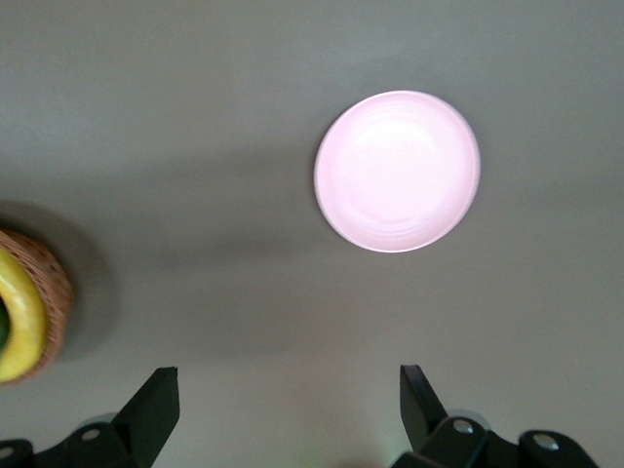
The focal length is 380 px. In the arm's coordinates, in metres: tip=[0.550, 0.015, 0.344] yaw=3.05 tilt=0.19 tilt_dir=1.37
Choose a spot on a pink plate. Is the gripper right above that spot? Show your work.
Pink plate: at (397, 168)
Spot straight below the gripper: (308, 202)
Offset right in the image ≈ 0.112 m
Offset up in the image ≈ 0.044 m
Image right, in the arm's axes = (cos(yaw), sin(yaw)) = (cos(3.05), sin(3.05)) = (-0.996, 0.091)
Image up, in the arm's axes = (-sin(yaw), cos(yaw)) = (-0.091, -0.996)
Move = offset right · image right + offset up · image up = 0.112 · (-0.996, 0.091) + 0.044 · (-0.091, -0.996) = (-0.116, -0.034) m
New position = tip + move = (0.550, 0.015) + (-0.116, -0.034) = (0.434, -0.019) m
Distance to move = √((-0.116)² + (-0.034)²) = 0.121 m
Lined up (within 0.02 m)? 0.121 ≥ 0.02, so no
